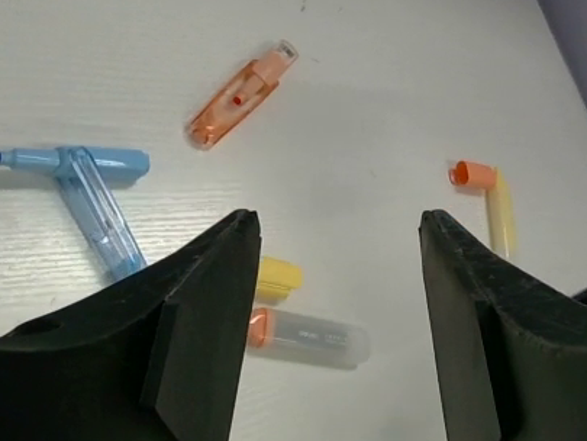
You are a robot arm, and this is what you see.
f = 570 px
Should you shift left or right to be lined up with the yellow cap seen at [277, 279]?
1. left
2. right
1
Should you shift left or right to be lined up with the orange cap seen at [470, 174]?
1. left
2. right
2
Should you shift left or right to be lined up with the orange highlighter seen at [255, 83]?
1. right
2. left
2
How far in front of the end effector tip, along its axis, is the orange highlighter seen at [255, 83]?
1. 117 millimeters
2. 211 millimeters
2
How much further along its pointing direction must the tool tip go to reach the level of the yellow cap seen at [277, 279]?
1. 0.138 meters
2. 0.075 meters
2
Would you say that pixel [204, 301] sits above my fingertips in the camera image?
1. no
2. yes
1
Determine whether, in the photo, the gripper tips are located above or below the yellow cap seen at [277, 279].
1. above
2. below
1
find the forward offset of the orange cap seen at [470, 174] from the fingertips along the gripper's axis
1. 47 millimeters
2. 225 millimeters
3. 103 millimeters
2
